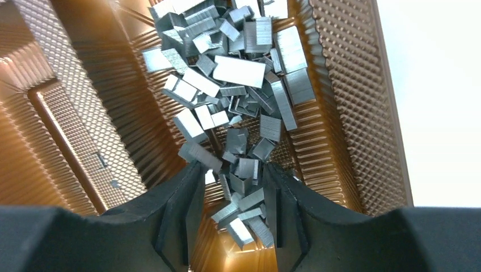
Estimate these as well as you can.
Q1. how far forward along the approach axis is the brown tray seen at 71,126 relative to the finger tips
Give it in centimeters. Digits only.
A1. 3.3

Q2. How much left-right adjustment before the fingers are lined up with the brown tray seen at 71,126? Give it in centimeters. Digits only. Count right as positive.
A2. -11.4

